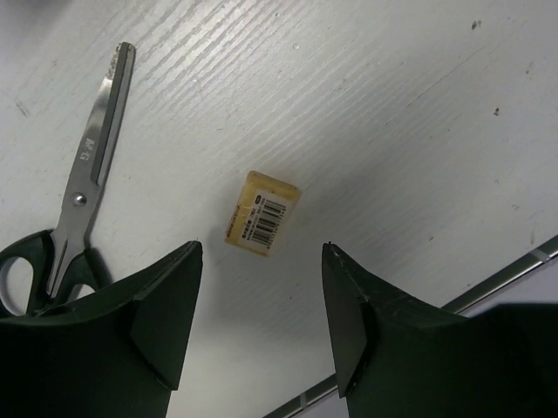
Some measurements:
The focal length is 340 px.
<question>In which direction and by how much should the end effector translate sideways to align with the black-handled scissors in m? A rough figure will do. Leave out the unit. Positive means left.</question>
<answer>+0.10</answer>
<question>Fingertips to the small eraser, what's the distance in m? A rough figure will do. Leave out the unit.</question>
<answer>0.02</answer>
